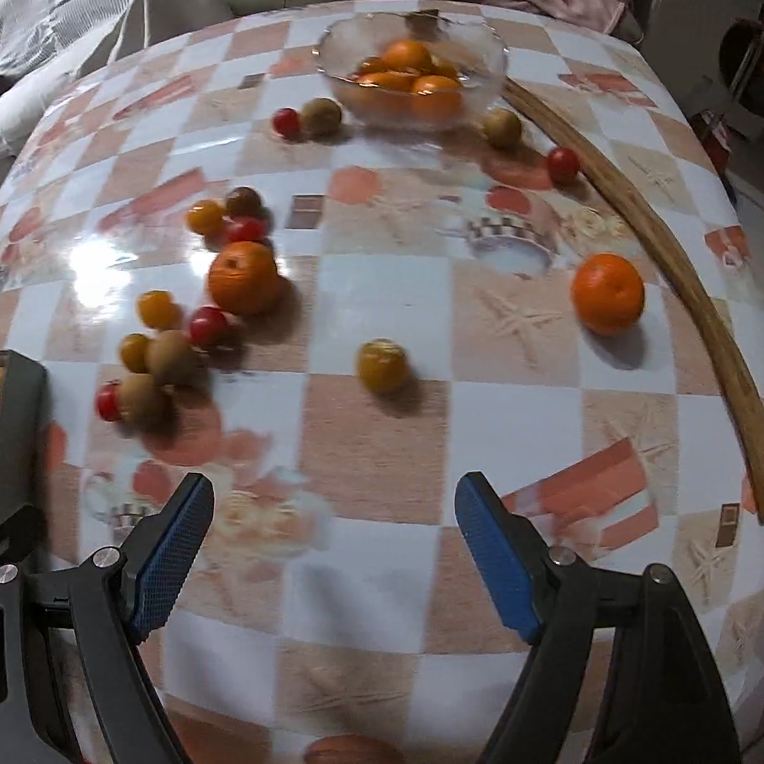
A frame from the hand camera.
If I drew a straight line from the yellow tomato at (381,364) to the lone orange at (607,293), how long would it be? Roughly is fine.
~4 inches
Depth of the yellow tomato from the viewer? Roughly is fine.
~6 inches
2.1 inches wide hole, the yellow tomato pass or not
yes
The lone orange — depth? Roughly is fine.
~5 inches
